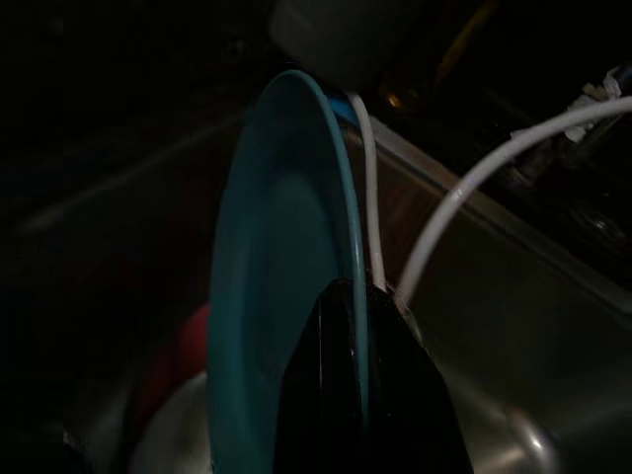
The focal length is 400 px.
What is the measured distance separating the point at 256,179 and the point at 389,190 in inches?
8.11

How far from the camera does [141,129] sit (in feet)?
0.69

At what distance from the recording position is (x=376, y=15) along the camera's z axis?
1.044 feet

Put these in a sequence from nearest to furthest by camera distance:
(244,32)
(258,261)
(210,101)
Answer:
(258,261) → (210,101) → (244,32)

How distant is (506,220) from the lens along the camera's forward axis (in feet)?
1.27

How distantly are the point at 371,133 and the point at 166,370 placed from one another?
25.9 centimetres

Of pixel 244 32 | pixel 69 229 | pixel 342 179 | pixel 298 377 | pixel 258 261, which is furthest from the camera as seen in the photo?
pixel 244 32

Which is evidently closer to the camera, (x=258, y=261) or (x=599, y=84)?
(x=258, y=261)

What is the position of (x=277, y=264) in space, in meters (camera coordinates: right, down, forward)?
(-0.018, 0.016, 0.189)

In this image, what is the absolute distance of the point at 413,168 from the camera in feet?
1.24

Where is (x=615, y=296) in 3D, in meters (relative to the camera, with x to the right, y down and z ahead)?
(0.293, 0.064, 0.385)

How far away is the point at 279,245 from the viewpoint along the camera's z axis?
0.19 metres

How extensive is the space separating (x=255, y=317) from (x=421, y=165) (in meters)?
0.24

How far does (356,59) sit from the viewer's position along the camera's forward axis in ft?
1.12

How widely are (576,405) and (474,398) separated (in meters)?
0.10

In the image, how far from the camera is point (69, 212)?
166 millimetres

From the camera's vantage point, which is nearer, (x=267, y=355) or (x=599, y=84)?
(x=267, y=355)

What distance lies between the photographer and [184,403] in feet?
0.84

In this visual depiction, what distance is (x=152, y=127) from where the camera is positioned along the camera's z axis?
217mm

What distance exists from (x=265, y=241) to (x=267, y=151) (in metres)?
0.05

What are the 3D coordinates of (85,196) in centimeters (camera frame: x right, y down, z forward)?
(-10.0, -1.5, 17.1)

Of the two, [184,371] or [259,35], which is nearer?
[184,371]

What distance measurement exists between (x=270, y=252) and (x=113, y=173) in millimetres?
83
